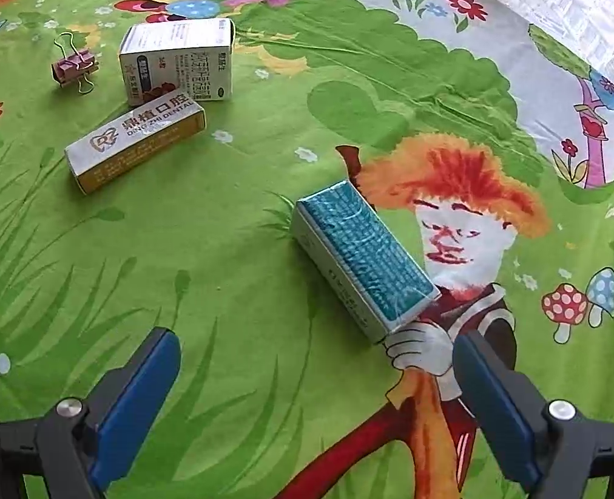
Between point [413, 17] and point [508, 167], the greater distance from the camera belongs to point [413, 17].
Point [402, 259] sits 15.6 cm from the camera.
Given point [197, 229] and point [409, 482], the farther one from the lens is point [197, 229].
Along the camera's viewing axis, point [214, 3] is 28.1 cm out.
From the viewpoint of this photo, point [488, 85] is 25.7 cm away.
